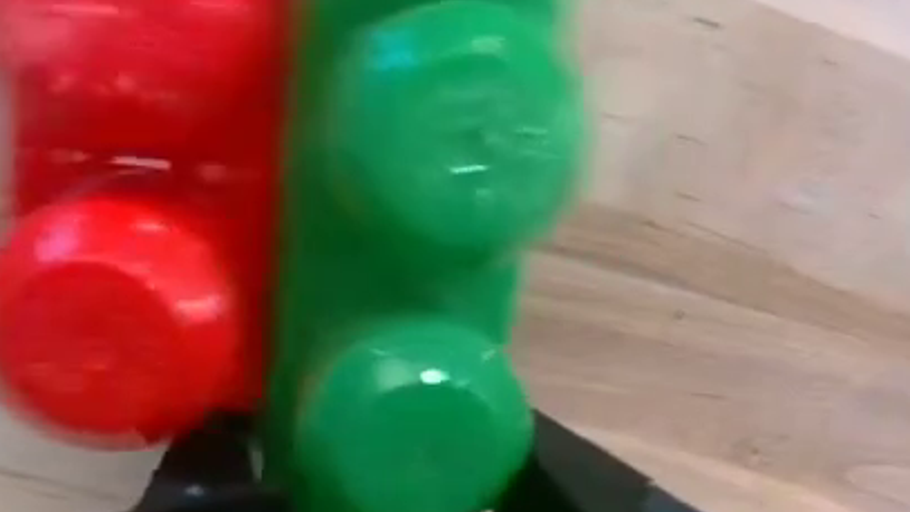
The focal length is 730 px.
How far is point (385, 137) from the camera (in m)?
0.065
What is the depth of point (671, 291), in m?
0.114
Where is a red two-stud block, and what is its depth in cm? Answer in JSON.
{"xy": [128, 16], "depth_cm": 6.7}
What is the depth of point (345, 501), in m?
0.075
